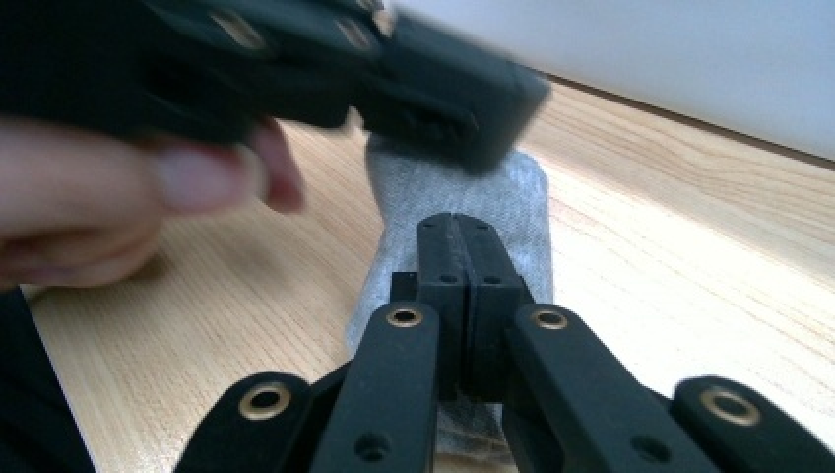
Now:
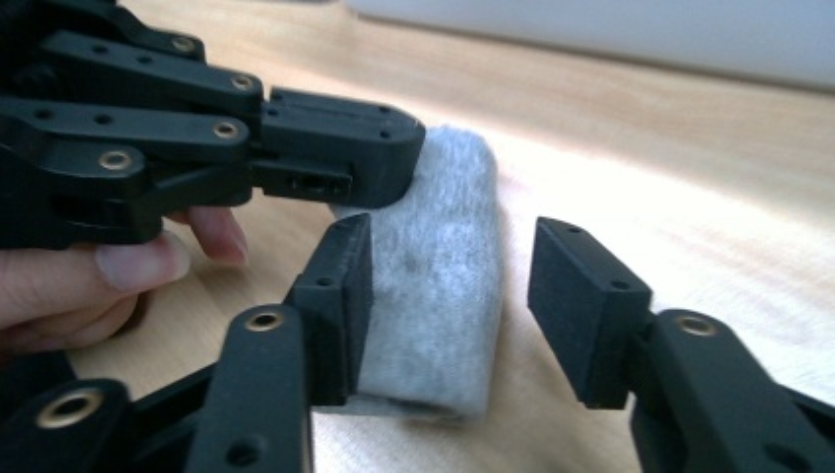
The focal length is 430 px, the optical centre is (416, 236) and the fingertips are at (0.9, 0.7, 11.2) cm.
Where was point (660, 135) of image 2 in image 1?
[703, 191]
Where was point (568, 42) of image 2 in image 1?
[615, 88]
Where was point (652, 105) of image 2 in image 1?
[694, 162]
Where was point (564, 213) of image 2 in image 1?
[607, 257]
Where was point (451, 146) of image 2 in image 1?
[515, 168]
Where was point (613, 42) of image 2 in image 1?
[662, 95]
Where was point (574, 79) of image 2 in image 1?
[616, 125]
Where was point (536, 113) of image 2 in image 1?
[579, 151]
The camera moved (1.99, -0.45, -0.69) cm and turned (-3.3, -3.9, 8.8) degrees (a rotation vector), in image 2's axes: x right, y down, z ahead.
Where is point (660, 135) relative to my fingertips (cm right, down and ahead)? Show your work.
In image 1: (703, 191)
Lens distortion: small
Corrected for the turn = (703, 191) rotated by (3.3, 3.9, -8.8) degrees = (738, 114)
Disparity in x = 738 - 660 = 78 px
Pixels from centre = 738 - 416 = 322 px
Depth = (focal length · move right - pixels from centre · move ahead) / disparity = (430 · 1.99 - 322 · (-0.69)) / 78 = (855.7 - (-222.18)) / 78 = 1077.88 / 78 = 13.8 cm
Right of the camera = (x - centre x) · depth / focal length = (660 - 416) · 13.8 / 430 = 7.8 cm
Down from the camera = (y - centre y) · depth / focal length = (135 - 236) · 13.8 / 430 = -3.2 cm
Offset = (right, down, depth) - fingertips = (7.8, -3.2, 13.8) - (0.9, 0.7, 11.2) = (6.9, -3.9, 2.6) cm
Between the fingers? no
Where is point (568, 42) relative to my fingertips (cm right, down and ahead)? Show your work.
In image 1: (615, 88)
Lens distortion: small
Corrected for the turn = (615, 88) rotated by (3.3, 3.9, -8.8) degrees = (628, 21)
Disparity in x = 628 - 568 = 60 px
Pixels from centre = 628 - 416 = 212 px
Depth = (focal length · move right - pixels from centre · move ahead) / disparity = (430 · 1.99 - 212 · (-0.69)) / 60 = (855.7 - (-146.28)) / 60 = 1001.98 / 60 = 16.7 cm
Right of the camera = (x - centre x) · depth / focal length = (568 - 416) · 16.7 / 430 = 5.9 cm
Down from the camera = (y - centre y) · depth / focal length = (42 - 236) · 16.7 / 430 = -7.5 cm
Offset = (right, down, depth) - fingertips = (5.9, -7.5, 16.7) - (0.9, 0.7, 11.2) = (5.0, -8.2, 5.5) cm
Between the fingers? no
